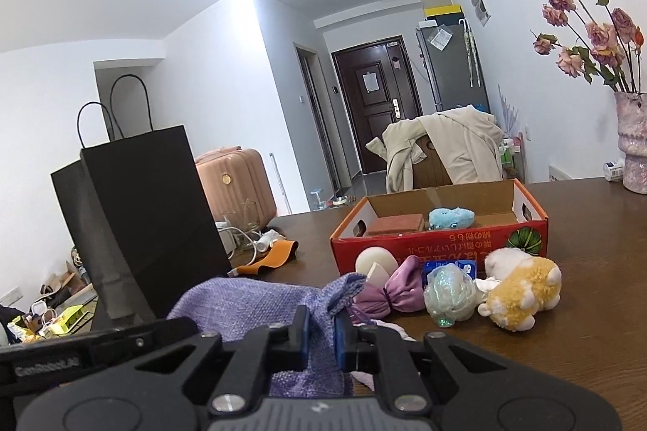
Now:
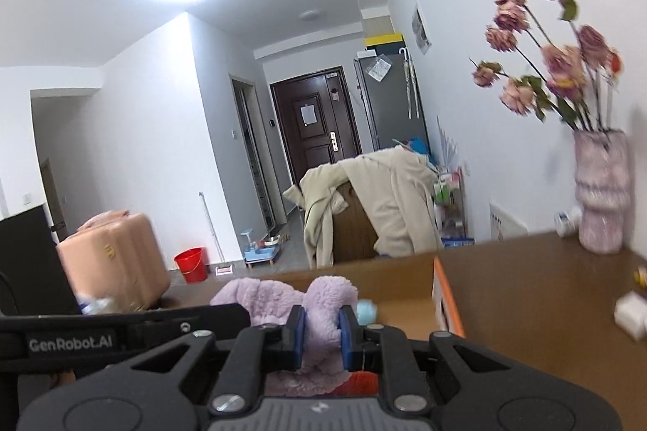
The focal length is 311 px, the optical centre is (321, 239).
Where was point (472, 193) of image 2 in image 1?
[532, 156]
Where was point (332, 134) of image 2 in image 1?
[394, 101]
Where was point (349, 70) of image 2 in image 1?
[410, 39]
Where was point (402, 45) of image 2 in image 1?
[461, 16]
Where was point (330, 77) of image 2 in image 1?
[390, 46]
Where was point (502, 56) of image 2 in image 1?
[556, 30]
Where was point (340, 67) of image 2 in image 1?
[400, 37]
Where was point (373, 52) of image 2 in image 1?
[434, 22]
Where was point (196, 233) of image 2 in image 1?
hidden
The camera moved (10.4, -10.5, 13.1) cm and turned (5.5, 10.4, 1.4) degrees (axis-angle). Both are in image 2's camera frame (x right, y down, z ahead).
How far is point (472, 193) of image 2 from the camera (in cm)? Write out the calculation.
In image 1: (532, 156)
Lens distortion: too large to triangulate
Depth by eye ~ 167.6 cm
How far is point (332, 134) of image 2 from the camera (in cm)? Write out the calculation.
In image 1: (394, 101)
Lens distortion: too large to triangulate
Depth by eye ~ 459.8 cm
